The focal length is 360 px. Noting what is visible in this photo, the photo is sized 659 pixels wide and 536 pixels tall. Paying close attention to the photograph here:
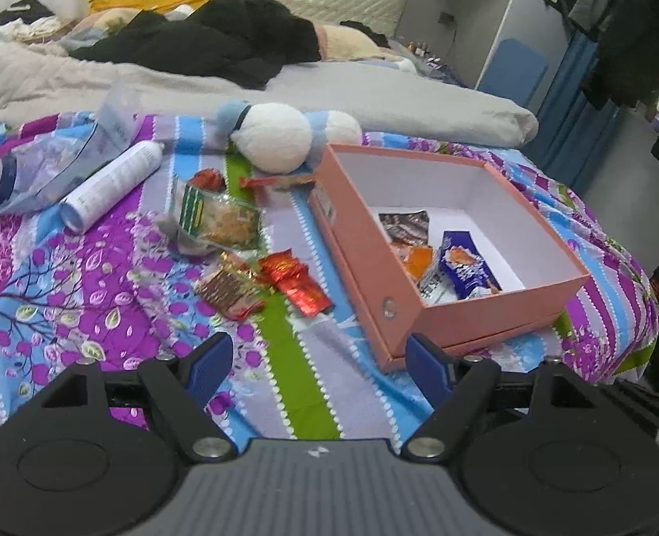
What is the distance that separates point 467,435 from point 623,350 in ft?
2.734

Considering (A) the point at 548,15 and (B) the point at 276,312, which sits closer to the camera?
(B) the point at 276,312

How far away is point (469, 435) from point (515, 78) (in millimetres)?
2151

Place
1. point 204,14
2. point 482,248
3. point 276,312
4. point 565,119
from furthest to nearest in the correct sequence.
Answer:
point 565,119 > point 204,14 > point 482,248 > point 276,312

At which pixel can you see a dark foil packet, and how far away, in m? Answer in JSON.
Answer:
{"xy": [406, 226], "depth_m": 0.519}

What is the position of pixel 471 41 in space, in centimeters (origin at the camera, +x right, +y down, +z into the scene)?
(90.1, -140.2, 183.0)

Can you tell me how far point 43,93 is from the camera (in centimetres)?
54.8

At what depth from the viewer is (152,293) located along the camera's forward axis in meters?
0.377

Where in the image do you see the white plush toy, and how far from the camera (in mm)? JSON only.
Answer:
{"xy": [277, 141], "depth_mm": 576}

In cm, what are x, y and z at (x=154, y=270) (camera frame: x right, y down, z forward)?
(-21.6, 0.5, 41.6)

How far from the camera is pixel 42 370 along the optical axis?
0.900ft

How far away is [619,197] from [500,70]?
3.935ft

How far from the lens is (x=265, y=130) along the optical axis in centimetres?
57.0

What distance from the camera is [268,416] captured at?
326mm

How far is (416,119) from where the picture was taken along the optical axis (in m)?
0.843

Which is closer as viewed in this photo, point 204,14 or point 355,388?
point 355,388

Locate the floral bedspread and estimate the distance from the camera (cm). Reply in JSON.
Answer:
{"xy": [54, 290], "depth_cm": 34.4}

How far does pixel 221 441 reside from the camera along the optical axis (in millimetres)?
62

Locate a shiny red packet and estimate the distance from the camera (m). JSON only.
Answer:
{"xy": [297, 280], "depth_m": 0.449}

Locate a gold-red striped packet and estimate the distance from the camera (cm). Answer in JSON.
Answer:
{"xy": [229, 292], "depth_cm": 41.9}

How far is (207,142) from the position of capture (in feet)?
1.992

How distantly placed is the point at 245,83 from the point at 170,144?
11.67 inches
